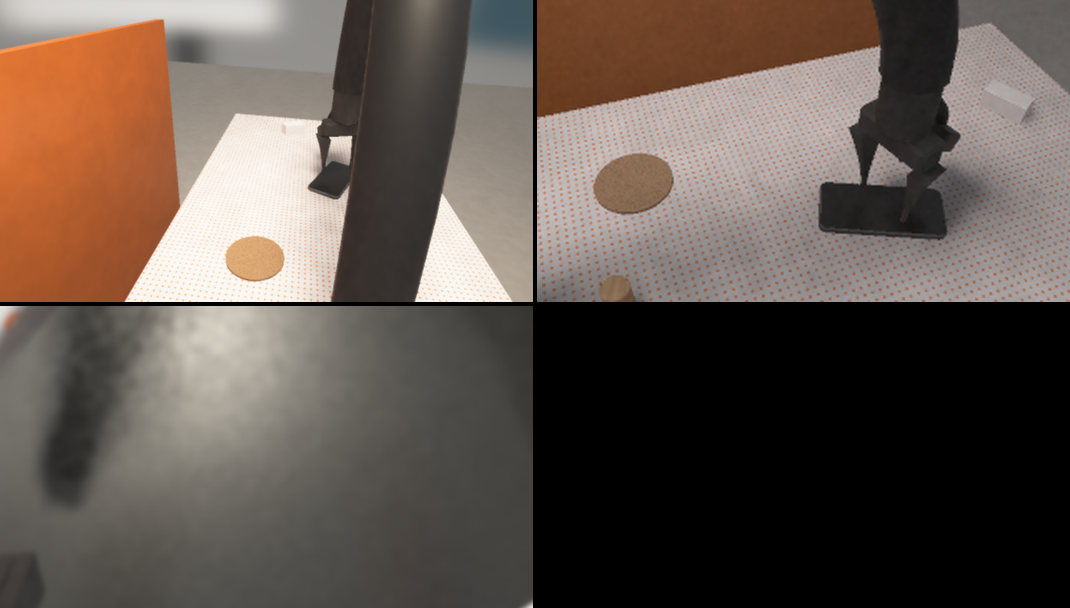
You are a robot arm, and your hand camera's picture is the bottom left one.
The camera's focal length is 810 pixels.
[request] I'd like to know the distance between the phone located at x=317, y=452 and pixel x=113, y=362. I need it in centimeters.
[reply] Roughly 2.3 cm.
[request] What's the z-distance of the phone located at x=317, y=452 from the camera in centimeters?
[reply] 8.7 cm or so.
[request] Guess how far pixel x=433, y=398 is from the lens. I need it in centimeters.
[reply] Around 8.3 cm.
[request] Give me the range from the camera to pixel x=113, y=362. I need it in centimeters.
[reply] Approximately 8.2 cm.
